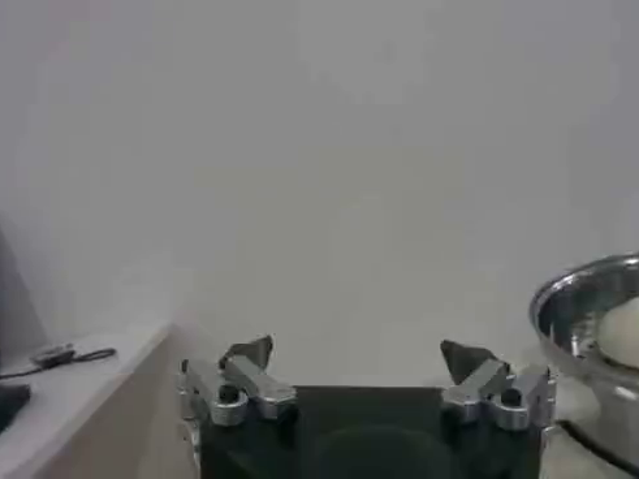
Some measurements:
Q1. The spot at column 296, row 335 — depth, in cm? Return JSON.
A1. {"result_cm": 70.6}

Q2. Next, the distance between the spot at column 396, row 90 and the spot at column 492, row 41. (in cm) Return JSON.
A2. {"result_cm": 14.9}

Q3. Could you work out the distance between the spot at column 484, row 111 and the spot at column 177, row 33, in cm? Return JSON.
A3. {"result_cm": 45.9}

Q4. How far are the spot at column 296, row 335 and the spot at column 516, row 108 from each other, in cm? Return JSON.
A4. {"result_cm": 48.3}

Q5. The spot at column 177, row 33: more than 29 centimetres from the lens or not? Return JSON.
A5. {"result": true}

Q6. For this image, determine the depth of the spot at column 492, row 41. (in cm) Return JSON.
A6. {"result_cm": 59.3}

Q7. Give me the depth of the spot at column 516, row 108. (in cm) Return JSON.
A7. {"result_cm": 60.8}

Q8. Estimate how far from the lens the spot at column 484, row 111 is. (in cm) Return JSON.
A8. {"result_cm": 61.3}

